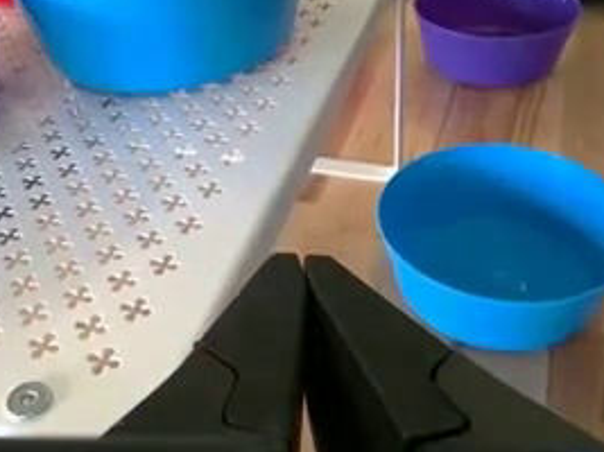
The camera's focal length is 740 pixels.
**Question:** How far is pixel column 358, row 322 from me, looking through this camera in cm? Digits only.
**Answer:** 8.4

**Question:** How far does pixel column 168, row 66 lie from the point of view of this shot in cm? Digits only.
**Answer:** 24.4

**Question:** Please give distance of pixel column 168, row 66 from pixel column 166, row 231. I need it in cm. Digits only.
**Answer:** 6.9

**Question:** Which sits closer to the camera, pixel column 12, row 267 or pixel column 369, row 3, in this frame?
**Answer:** pixel column 12, row 267

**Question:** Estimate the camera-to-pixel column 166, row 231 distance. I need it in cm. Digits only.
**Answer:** 20.5

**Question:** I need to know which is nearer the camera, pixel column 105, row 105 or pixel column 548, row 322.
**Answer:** pixel column 105, row 105

